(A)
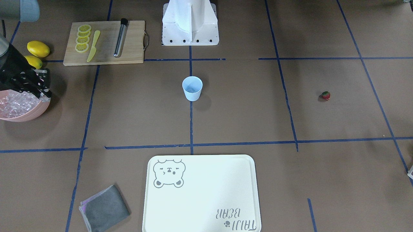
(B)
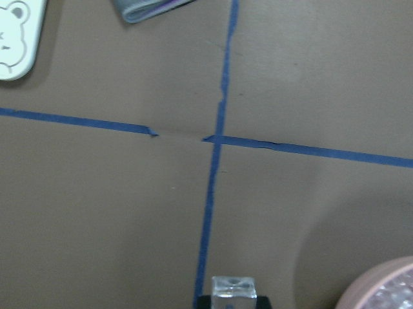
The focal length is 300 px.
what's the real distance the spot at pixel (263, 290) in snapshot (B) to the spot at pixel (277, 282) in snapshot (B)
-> 1.9 cm
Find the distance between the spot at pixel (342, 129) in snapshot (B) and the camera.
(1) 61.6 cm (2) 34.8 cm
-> (2) 34.8 cm
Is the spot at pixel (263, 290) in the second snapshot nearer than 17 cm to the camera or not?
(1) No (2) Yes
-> (1) No
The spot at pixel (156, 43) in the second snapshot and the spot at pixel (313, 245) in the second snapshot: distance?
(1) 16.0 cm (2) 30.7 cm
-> (2) 30.7 cm
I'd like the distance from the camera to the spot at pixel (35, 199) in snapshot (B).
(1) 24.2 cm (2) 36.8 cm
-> (2) 36.8 cm
